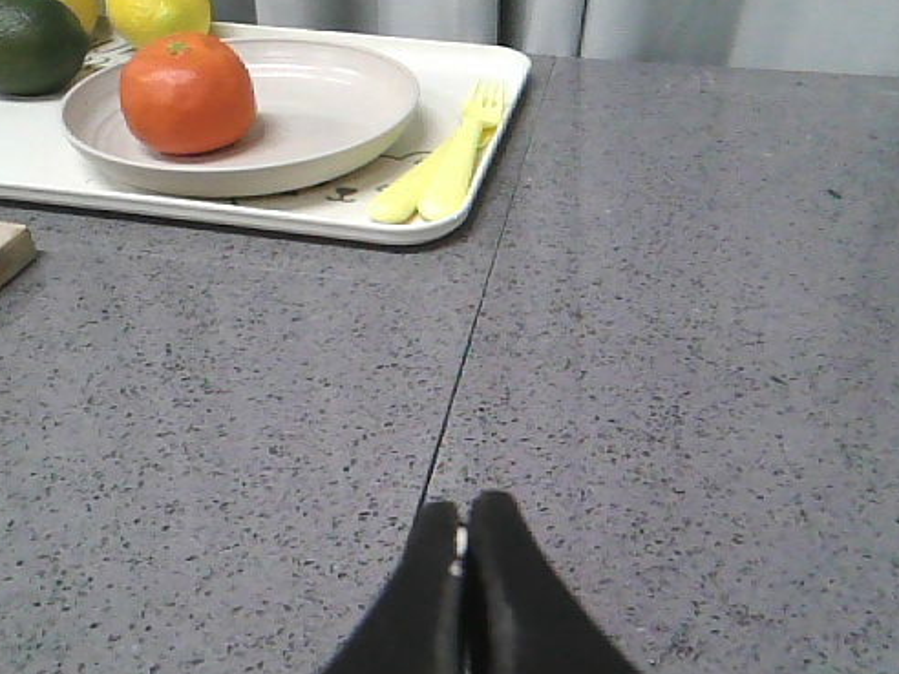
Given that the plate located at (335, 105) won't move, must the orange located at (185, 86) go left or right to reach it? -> Right
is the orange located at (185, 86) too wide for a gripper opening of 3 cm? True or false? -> True
